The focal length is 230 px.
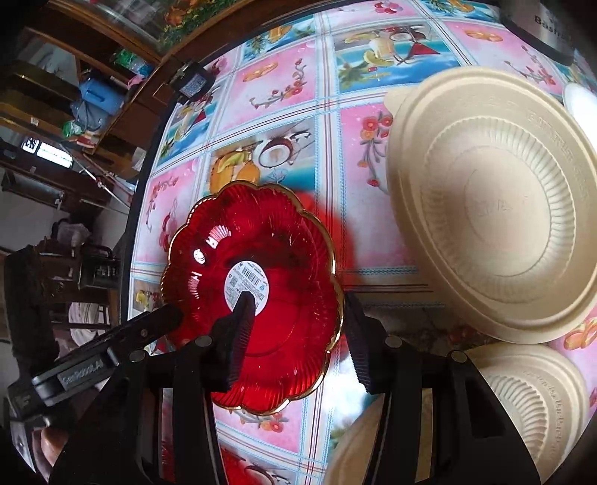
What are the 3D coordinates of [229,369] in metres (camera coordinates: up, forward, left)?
(-0.044, 0.069, 0.023)

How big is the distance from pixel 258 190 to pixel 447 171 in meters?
0.123

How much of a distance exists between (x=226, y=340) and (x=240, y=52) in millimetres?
400

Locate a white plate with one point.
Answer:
(582,100)

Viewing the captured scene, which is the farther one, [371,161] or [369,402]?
[371,161]

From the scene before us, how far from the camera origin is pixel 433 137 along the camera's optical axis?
102 millimetres

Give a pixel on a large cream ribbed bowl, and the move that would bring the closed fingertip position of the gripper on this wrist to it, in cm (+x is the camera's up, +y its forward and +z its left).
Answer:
[492, 208], offset (5.7, -3.1, -11.6)

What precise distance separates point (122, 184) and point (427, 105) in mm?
2366

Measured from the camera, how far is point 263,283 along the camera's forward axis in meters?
0.161

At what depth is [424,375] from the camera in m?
0.064

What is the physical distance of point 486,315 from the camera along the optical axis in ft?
0.205

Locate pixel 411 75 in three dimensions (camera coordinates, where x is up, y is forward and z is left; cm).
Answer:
(14.3, 13.7, -9.8)

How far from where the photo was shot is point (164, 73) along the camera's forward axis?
805 mm

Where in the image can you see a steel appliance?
(549, 26)

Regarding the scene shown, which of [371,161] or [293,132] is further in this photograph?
[293,132]

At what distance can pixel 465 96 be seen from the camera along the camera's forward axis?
3.29 inches

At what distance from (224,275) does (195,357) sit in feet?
0.376

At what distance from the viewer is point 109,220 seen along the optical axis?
1941 mm

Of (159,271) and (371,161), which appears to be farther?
(159,271)

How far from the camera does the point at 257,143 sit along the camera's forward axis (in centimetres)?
19.5
